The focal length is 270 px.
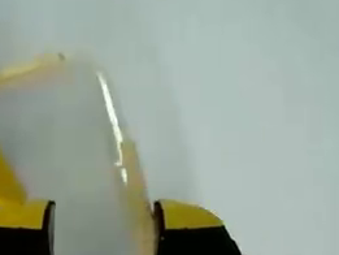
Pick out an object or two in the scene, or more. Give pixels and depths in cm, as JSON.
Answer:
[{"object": "container", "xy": [71, 168], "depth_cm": 20.0}]

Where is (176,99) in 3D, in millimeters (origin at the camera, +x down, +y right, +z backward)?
(-22, 5, -220)

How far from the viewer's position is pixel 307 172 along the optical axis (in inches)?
8.41

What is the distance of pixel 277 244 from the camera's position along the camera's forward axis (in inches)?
7.80

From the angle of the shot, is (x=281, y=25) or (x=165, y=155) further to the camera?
(x=281, y=25)

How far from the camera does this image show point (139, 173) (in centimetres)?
20.3

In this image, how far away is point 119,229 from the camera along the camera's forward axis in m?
0.192

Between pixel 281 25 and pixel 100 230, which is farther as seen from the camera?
pixel 281 25

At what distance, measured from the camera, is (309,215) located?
0.205 metres

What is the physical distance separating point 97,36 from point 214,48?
4.13 inches

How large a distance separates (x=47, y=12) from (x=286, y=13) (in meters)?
0.245

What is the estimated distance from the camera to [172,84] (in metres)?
0.223

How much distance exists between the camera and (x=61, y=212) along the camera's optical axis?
191mm

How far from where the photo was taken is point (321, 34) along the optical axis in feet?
0.819

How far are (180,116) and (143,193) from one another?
65 millimetres

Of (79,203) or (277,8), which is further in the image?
(277,8)

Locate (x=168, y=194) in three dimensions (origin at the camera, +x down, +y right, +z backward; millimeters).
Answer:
(50, 1, -202)

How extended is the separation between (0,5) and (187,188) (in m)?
0.258
